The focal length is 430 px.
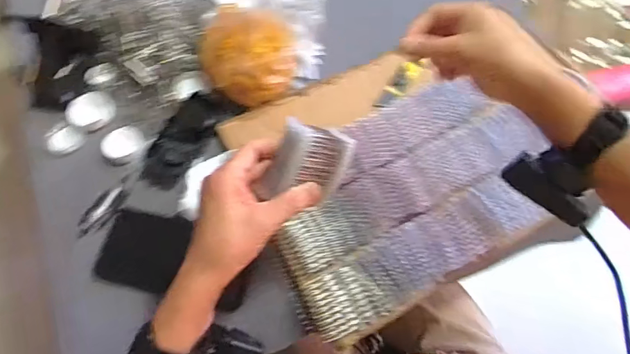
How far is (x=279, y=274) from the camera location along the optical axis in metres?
0.48

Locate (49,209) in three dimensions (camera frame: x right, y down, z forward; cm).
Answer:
(-30.6, 3.7, 50.4)

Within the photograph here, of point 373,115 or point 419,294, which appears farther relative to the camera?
point 373,115

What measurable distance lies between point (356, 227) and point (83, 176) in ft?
1.09

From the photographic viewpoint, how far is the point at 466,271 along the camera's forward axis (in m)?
0.47

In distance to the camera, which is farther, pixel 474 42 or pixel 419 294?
pixel 419 294

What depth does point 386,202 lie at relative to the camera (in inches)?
19.28

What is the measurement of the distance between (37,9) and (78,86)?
16.2cm

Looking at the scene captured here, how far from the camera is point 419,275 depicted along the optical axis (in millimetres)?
461

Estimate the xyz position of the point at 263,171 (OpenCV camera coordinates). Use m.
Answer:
(-0.042, -0.005, 0.359)

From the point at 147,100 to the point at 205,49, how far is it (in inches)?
3.92

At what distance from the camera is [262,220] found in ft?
1.07

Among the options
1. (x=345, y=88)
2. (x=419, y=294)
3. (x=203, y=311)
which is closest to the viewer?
(x=203, y=311)

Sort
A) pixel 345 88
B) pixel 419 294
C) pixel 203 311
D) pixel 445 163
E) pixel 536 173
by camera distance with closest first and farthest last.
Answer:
1. pixel 203 311
2. pixel 536 173
3. pixel 419 294
4. pixel 445 163
5. pixel 345 88

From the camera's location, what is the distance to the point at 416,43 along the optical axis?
384 mm

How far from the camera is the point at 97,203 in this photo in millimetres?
498

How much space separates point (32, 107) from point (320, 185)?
1.386 ft

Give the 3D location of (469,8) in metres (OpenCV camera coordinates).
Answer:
(0.130, -0.142, 0.362)

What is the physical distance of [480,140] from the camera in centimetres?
52.3

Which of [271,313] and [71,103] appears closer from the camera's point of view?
[271,313]

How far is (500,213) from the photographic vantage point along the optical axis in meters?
0.48

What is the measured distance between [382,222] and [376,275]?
2.28 inches

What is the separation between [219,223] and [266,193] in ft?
0.18
